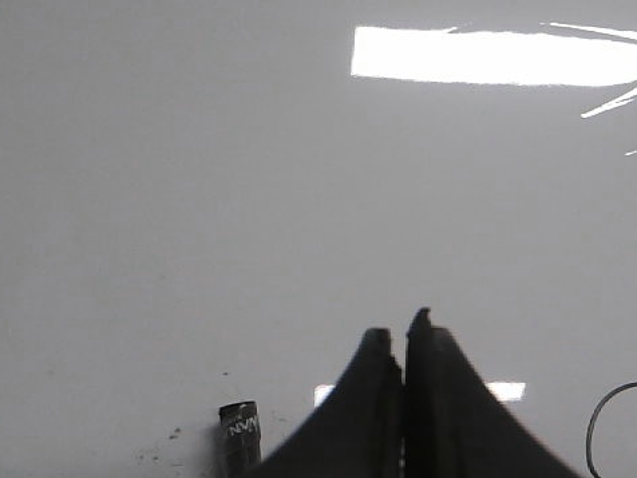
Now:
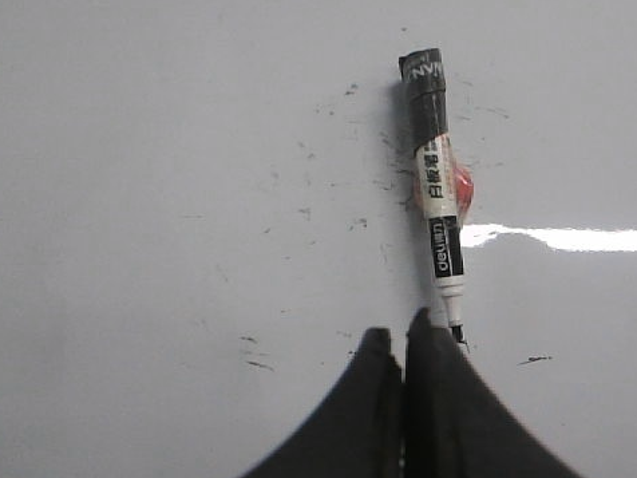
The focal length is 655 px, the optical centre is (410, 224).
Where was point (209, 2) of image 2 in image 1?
[41, 358]
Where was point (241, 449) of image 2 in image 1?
out of view
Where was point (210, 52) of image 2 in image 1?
[39, 407]
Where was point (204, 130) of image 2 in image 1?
out of view
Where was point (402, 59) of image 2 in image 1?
[222, 411]
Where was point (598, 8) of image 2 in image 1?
hidden
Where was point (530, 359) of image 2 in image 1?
out of view
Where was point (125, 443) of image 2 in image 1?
out of view
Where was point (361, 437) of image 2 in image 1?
on the gripper
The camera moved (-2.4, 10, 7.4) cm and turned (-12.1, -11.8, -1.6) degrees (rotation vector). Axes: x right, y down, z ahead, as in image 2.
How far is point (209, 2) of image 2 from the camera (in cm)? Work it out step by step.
Same point in image 1: (41, 358)
Lens distortion: small
Without the rotation = (41, 358) rotated by (12.1, 11.8, 1.6) degrees = (206, 205)
Shift in y = 205 - 2 = 203 px
Pixels from centre = 205 - 224 = -19 px
Depth = (focal length * move down - pixels from centre * move ahead) / shift = (655 * 10 - (-19) * 7.4) / 203 = (6550 - (-140.6)) / 203 = 6690.6 / 203 = 33.0 cm
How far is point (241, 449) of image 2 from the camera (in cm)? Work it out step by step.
Same point in image 1: out of view, so can't triangulate
Depth ~ 31.8 cm
